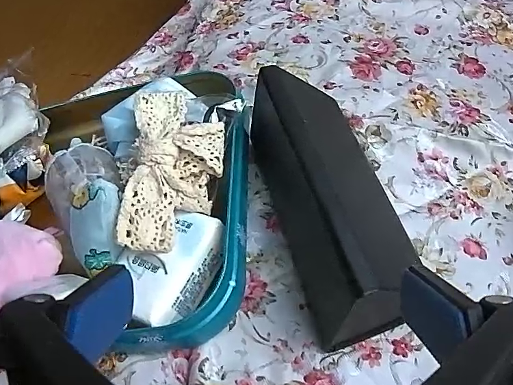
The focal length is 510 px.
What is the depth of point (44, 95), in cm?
108.8
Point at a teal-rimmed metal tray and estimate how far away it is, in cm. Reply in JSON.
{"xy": [237, 217], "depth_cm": 27.9}
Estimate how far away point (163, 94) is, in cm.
31.3
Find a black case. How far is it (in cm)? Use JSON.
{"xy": [319, 197], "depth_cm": 24.2}
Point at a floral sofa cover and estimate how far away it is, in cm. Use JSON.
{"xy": [463, 25], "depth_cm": 40.2}
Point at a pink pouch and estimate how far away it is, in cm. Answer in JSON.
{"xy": [4, 257], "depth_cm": 27.2}
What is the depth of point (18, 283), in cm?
26.7
